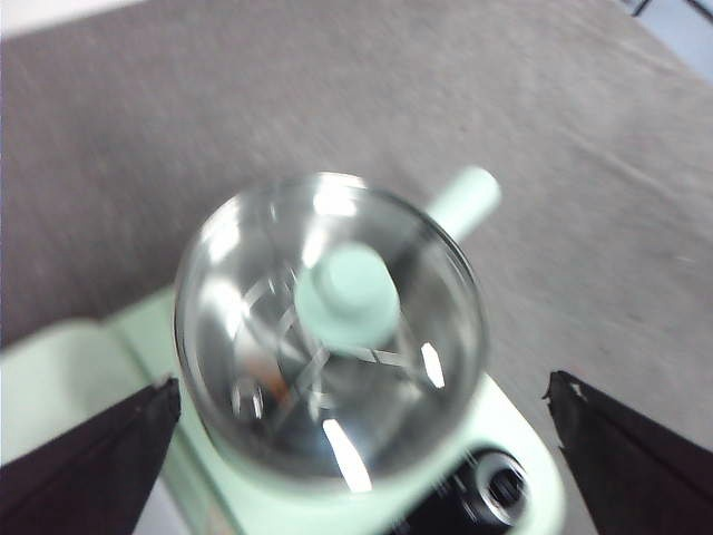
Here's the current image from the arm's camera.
(1) How far ahead along the tool axis is the lid from the TCP?
A: 9.7 cm B: 14.2 cm
Solution: A
(2) How far does the lid sit to either side of the jaws in cm?
Solution: Left by 1.6 cm
